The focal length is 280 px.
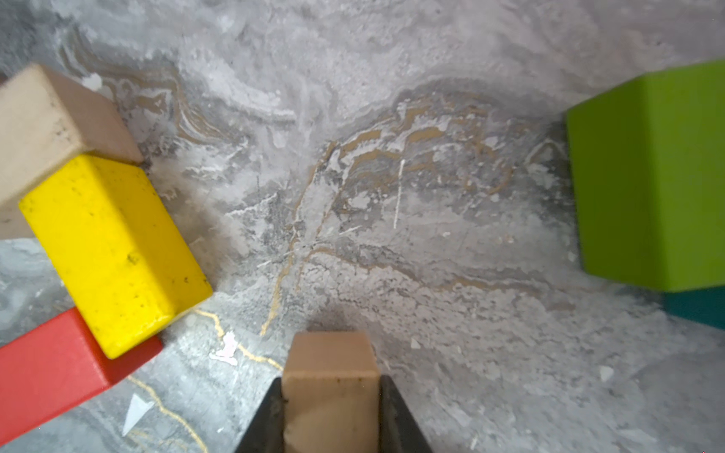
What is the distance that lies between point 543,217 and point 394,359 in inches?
3.13

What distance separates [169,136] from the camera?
11.0cm

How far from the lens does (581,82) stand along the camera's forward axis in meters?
0.119

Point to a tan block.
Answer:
[331,363]

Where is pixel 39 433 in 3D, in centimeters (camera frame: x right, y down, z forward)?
(-14.3, 8.5, 10.9)

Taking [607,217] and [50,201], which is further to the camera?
[607,217]

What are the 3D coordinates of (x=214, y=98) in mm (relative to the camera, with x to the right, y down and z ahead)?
(-60, -48, 111)

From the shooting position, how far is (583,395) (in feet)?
0.403

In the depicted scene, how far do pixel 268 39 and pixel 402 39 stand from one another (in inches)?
2.09

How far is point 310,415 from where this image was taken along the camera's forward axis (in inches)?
2.91

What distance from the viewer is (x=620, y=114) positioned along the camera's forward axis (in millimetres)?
98

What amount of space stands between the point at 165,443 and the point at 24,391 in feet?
0.180

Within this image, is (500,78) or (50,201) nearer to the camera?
(50,201)

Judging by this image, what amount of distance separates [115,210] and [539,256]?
154mm

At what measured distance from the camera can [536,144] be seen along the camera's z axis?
119mm

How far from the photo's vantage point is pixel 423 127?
11.6 cm

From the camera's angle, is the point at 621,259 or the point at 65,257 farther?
the point at 621,259

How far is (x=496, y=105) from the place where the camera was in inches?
4.63
